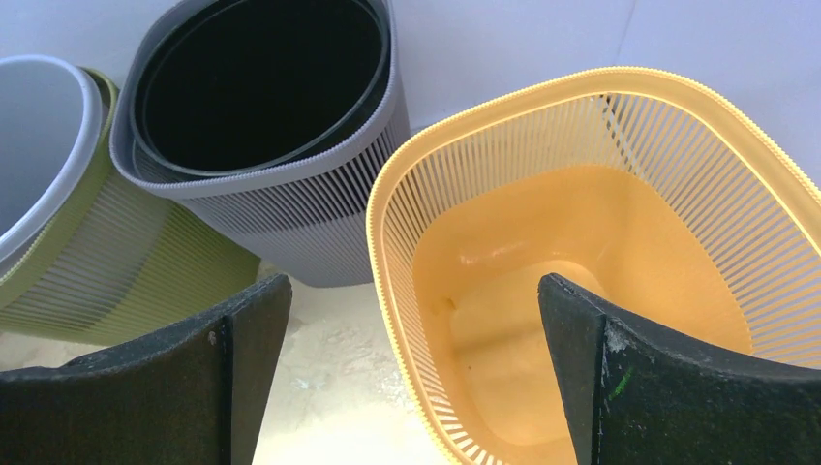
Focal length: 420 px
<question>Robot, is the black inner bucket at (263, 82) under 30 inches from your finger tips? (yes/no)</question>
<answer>Yes</answer>
